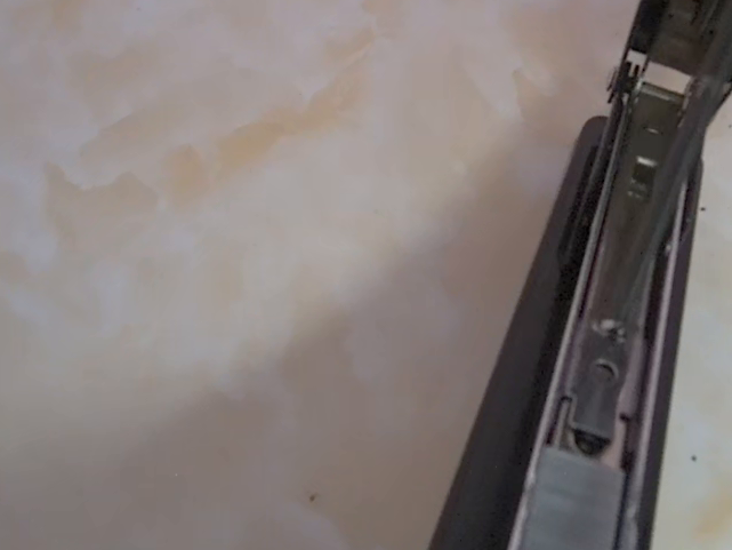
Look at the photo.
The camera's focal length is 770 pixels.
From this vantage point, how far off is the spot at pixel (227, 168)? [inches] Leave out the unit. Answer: 7.5
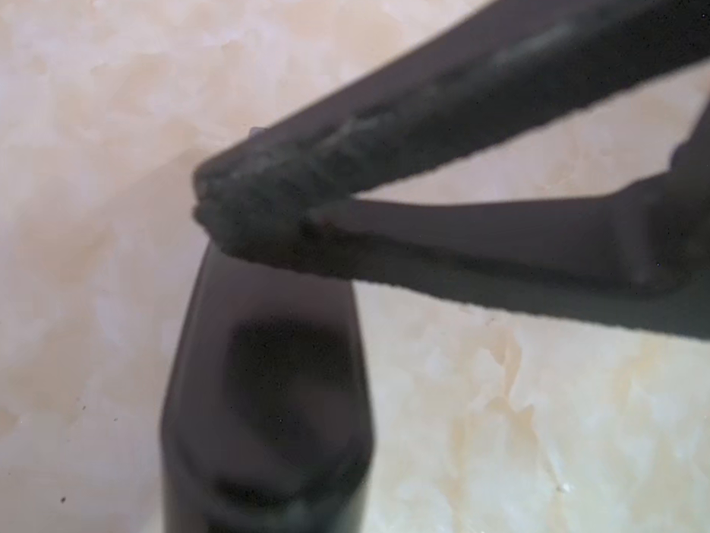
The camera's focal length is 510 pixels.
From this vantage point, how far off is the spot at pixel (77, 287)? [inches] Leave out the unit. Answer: 6.5
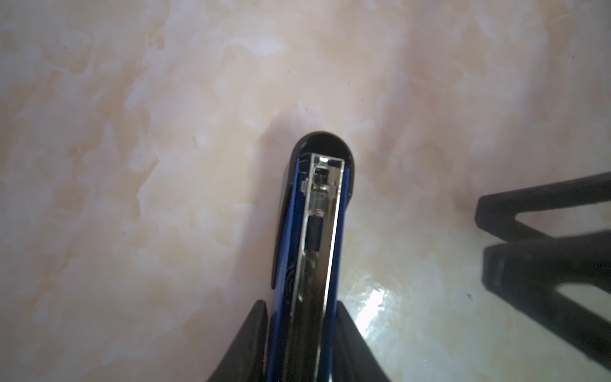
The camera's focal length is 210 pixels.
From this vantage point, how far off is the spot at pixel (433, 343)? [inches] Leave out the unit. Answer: 4.5
